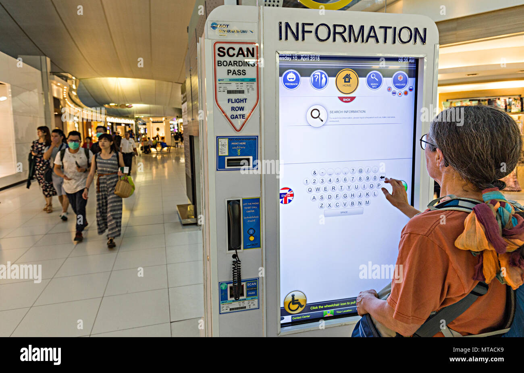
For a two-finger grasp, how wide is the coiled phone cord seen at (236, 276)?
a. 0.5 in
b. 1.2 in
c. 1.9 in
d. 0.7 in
b. 1.2 in
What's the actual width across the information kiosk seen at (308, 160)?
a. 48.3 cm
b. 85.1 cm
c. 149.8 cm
b. 85.1 cm
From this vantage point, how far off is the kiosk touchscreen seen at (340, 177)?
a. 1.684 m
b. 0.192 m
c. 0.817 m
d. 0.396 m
a. 1.684 m
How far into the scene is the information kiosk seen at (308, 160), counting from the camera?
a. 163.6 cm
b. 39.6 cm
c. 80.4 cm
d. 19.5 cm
a. 163.6 cm
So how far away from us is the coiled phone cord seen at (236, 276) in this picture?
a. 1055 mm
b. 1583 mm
b. 1583 mm
